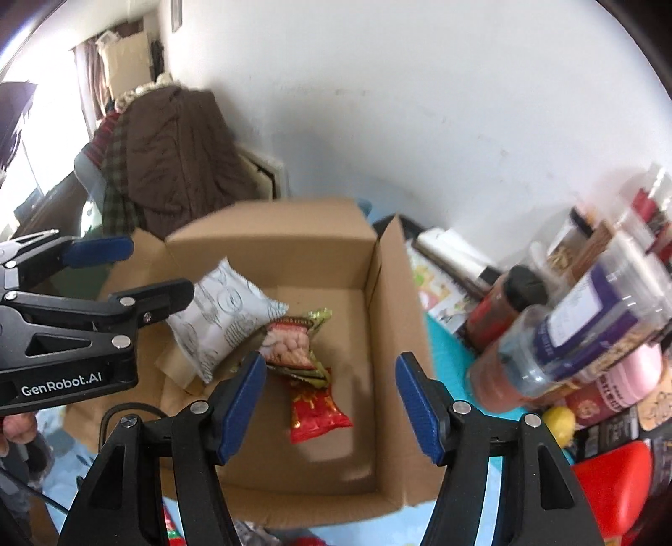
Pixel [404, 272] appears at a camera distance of 19 cm.
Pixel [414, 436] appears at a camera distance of 13 cm.
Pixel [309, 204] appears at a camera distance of 39 cm.
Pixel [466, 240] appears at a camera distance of 38 cm.
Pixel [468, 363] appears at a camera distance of 27 cm.
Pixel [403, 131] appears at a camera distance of 37 cm.
